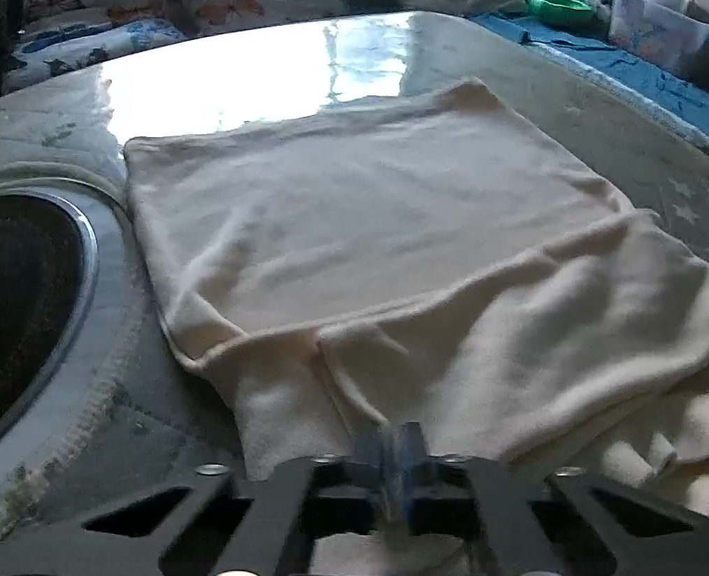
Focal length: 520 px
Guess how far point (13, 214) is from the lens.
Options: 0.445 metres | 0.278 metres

0.278 metres

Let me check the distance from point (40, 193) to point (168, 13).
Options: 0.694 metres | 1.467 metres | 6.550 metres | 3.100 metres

1.467 metres

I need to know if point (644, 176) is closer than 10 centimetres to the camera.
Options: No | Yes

No

